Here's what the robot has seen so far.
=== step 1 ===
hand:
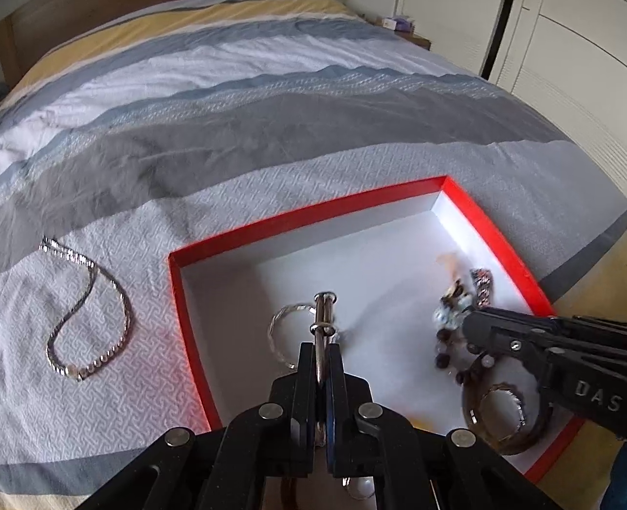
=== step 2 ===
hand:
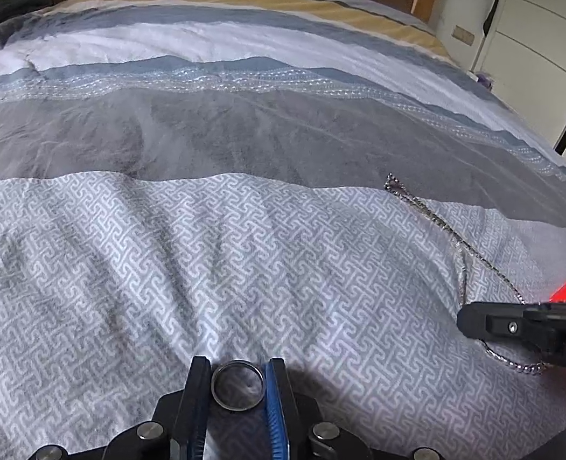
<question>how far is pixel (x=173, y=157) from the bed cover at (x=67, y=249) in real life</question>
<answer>~9.2 cm.</answer>
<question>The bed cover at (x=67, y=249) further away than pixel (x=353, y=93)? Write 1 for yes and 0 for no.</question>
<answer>0</answer>
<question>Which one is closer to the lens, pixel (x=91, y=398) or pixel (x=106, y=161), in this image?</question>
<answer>Pixel (x=91, y=398).</answer>
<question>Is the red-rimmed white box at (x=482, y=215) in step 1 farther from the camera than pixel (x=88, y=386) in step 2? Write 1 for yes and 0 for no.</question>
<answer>1</answer>
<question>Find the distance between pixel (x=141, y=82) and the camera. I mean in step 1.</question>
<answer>~41.7 cm.</answer>
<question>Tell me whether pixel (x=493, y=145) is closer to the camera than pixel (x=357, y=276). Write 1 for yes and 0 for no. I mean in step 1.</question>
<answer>0</answer>
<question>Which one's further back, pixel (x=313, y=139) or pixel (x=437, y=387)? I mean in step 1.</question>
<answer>Pixel (x=313, y=139).</answer>
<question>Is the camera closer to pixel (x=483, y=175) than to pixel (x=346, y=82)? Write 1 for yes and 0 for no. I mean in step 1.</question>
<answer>1</answer>
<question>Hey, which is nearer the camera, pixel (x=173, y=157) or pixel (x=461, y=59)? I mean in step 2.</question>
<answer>Pixel (x=173, y=157).</answer>
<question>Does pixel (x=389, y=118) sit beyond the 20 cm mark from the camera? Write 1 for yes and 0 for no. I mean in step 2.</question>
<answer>1</answer>
